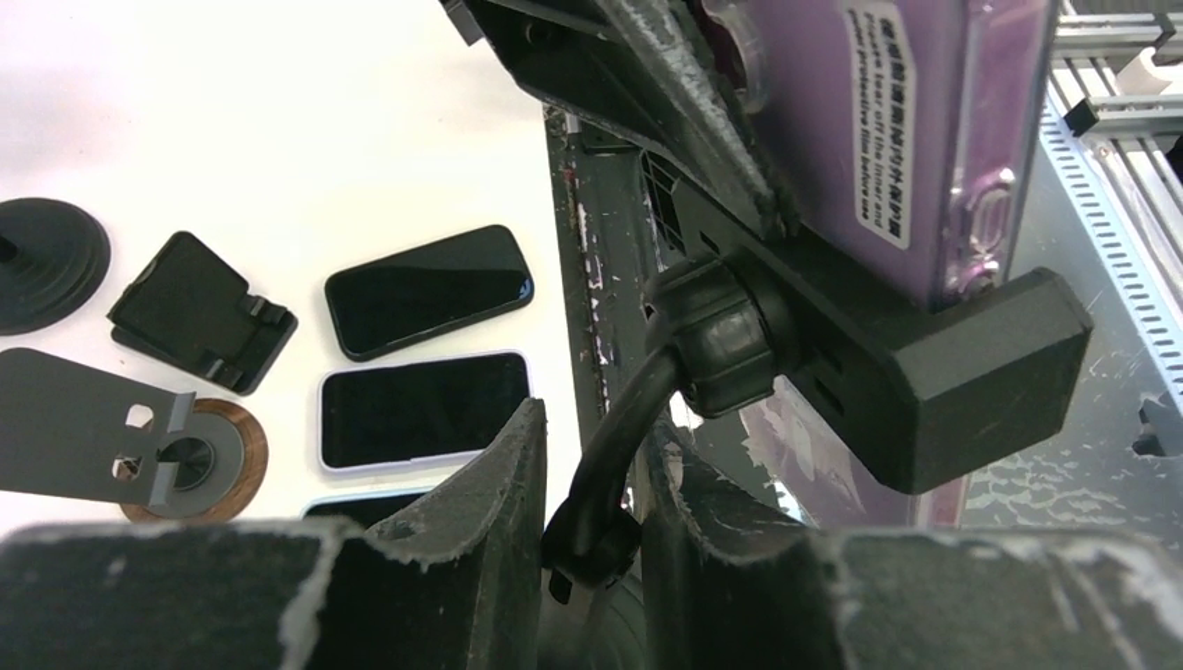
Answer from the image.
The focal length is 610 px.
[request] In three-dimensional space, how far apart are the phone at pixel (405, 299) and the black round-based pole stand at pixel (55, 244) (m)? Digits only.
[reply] 0.26
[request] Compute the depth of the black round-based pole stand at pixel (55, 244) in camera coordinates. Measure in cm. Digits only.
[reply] 45
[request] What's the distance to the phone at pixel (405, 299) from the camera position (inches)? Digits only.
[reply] 18
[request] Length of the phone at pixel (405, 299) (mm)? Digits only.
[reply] 150
